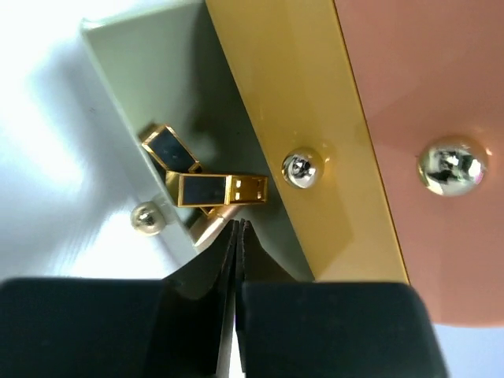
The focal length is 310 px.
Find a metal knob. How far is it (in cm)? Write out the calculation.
Location: (453, 163)
Opposite edges: (452, 137), (452, 195)
Apparent size = 195 - 137 = 58 px
Real size: about 2.1 cm
Depth = focal length * real size / apparent size = 310 * 2.1 / 58 = 11.2 cm
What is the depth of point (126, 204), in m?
0.246
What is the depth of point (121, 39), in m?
0.157
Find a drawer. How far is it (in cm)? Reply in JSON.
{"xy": [428, 58], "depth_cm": 10.7}
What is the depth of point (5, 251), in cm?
20.4
